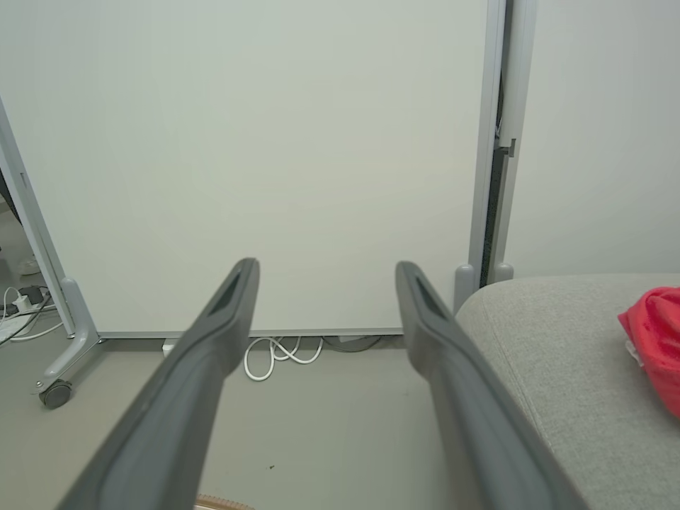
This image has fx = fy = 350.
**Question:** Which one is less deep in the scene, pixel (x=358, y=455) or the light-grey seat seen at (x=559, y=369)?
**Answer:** The light-grey seat seen at (x=559, y=369)

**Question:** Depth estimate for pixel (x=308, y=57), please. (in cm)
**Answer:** ~61.5 cm

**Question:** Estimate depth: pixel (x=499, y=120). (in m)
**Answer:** ~0.654 m

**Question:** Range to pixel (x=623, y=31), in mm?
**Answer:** ~563 mm

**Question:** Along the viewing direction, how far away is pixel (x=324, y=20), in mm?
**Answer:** ~590 mm

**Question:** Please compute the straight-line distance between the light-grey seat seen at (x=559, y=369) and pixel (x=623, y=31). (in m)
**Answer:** ~0.603 m

